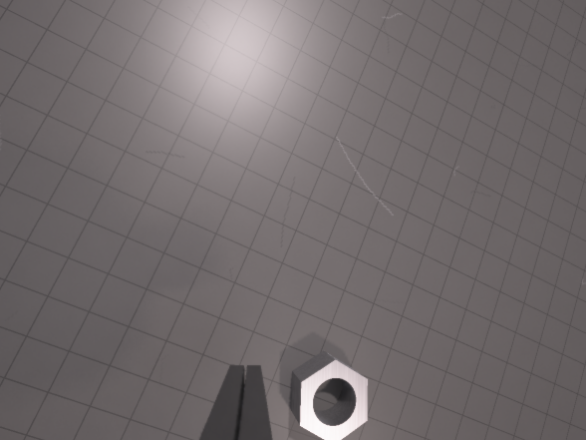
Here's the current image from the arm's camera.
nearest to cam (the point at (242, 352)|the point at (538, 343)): point at (242, 352)
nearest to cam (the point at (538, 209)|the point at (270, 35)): point at (270, 35)
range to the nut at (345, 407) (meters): 0.174
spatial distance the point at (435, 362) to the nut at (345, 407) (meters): 0.059
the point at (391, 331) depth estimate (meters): 0.193
